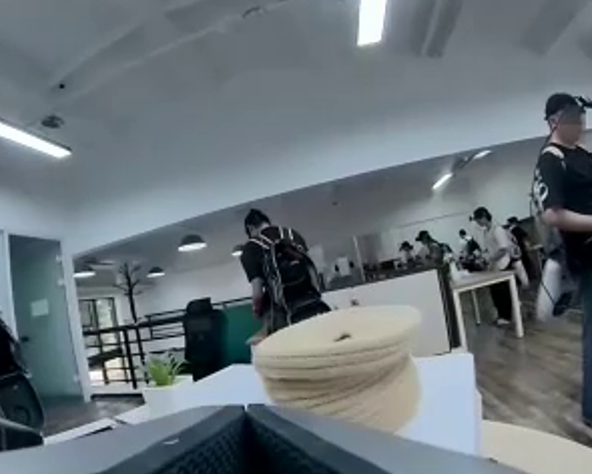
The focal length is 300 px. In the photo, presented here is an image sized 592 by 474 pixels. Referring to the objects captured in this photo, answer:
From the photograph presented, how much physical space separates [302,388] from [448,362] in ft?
0.850

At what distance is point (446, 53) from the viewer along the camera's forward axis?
344.4 cm

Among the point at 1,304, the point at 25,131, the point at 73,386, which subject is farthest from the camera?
the point at 73,386

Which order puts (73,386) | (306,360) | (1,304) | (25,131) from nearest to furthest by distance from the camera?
(306,360)
(25,131)
(1,304)
(73,386)

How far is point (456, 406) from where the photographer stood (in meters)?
0.259

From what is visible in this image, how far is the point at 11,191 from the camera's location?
117.77 inches

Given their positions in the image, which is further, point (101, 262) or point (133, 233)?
point (101, 262)

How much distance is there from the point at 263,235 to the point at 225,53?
2.464 m

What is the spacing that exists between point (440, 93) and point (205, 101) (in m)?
2.908

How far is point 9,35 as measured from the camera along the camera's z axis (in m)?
1.811

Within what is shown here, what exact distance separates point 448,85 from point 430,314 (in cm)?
268.5

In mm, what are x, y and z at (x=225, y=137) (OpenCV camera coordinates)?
(-841, -1237, 3581)

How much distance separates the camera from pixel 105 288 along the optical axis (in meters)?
4.882

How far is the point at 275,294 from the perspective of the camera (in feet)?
6.141

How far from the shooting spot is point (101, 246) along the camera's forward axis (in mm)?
3619

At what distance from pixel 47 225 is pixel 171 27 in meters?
3.173

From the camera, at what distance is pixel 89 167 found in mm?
3786

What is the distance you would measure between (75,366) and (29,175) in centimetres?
284.6

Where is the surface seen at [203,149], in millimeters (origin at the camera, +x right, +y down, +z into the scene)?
(-1128, -1105, 3593)

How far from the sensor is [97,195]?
3.722 metres

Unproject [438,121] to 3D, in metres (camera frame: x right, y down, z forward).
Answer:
(1.682, -1.341, 3.372)

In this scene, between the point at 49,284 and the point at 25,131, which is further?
the point at 49,284

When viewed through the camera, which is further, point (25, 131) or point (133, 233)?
point (133, 233)
